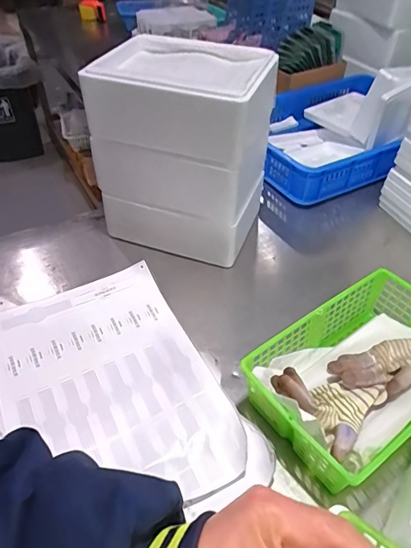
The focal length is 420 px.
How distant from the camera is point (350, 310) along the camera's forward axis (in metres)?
0.768

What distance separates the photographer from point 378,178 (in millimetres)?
1127

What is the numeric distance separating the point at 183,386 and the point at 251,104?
472mm

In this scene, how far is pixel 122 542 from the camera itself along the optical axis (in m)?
0.224

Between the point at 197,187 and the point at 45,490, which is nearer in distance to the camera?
the point at 45,490

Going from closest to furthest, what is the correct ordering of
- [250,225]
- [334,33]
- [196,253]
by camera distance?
[196,253], [250,225], [334,33]

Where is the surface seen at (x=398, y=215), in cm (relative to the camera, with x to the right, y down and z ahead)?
(46.8, -14.2, 101.9)

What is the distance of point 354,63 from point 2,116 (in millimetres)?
2063

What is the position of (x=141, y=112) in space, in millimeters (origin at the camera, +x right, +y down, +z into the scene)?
(-109, -279, 725)

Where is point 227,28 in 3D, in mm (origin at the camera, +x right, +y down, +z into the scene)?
(88, -996, 1707)

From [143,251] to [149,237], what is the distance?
0.034m

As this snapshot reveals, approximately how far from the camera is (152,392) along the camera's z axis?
68.9 centimetres

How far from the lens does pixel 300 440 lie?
58.7 centimetres

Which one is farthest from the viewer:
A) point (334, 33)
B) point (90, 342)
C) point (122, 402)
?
point (334, 33)

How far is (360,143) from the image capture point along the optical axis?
1.114 meters

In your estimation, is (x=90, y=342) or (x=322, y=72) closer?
(x=90, y=342)

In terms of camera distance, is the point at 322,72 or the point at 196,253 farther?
the point at 322,72

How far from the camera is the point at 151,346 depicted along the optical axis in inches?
29.67

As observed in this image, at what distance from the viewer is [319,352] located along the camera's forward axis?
0.741 m

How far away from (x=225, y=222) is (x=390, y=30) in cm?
93.5

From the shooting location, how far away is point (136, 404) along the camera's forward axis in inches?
26.58

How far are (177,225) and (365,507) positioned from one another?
1.942 feet
